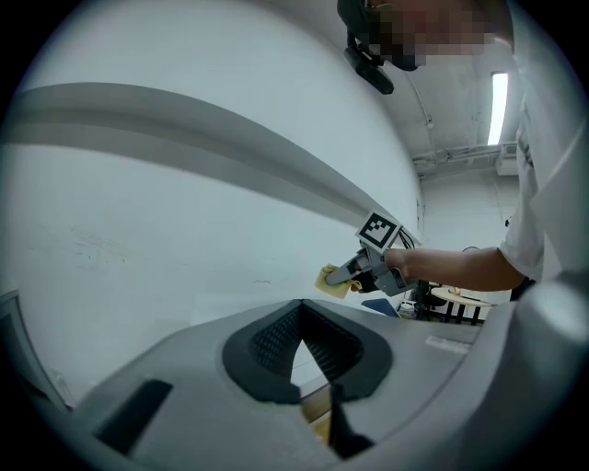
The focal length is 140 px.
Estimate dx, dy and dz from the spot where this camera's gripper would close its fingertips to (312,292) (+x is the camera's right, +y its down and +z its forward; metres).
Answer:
(0.081, 0.255, 0.595)

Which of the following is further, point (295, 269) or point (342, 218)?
point (342, 218)

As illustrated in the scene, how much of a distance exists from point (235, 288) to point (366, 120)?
1.34 metres

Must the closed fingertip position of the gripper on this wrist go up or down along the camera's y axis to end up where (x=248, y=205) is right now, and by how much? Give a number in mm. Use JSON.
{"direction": "up", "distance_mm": 162}

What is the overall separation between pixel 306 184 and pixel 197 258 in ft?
1.88

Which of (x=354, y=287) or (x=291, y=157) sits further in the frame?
(x=291, y=157)

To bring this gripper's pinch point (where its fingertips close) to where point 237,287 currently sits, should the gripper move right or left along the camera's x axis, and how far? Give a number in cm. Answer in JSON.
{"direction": "left", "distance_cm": 22.5}

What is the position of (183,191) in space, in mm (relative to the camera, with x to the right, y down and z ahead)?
(-365, -139, 371)

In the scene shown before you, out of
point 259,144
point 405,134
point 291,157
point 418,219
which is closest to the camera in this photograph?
point 259,144

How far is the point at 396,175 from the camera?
113.1 centimetres

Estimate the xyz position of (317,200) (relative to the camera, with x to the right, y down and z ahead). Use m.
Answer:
(0.118, -0.182, 0.719)

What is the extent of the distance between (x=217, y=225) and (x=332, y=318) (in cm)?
47.5

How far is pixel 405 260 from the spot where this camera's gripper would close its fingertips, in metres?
0.23

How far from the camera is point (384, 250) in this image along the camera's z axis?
215 millimetres

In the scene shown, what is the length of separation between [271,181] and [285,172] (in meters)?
0.09

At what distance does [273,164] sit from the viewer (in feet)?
1.84

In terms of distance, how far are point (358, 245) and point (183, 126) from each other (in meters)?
1.16

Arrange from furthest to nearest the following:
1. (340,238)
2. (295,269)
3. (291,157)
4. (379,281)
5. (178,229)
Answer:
(340,238)
(295,269)
(291,157)
(178,229)
(379,281)

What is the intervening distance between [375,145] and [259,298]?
1.23 m

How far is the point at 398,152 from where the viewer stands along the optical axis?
4.346 ft

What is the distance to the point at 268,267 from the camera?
0.56 m

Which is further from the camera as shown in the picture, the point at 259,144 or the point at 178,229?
the point at 259,144

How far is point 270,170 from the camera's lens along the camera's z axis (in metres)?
0.55

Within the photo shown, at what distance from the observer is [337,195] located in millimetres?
800

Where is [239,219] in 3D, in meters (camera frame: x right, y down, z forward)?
(-0.205, -0.055, 0.488)

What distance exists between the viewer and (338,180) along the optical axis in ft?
2.10

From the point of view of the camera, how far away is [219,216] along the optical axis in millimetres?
445
